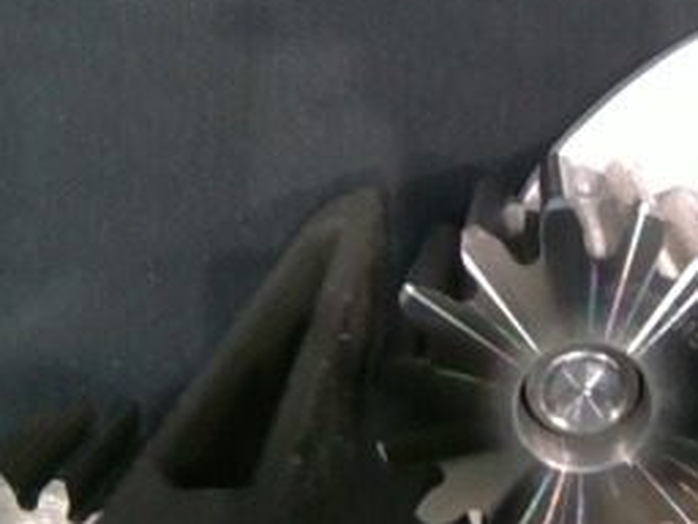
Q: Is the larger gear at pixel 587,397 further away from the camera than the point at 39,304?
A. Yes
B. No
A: B
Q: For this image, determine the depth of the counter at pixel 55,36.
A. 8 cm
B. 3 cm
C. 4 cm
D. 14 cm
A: D
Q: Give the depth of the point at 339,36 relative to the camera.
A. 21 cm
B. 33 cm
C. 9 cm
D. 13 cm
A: D
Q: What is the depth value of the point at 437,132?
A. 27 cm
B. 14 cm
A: B
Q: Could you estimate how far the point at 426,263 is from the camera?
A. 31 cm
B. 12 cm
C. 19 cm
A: B
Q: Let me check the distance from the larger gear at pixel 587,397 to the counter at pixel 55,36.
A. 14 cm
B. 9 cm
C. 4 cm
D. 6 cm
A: B
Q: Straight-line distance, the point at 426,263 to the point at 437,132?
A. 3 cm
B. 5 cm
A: A
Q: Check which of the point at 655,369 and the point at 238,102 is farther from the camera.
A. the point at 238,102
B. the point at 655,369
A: A
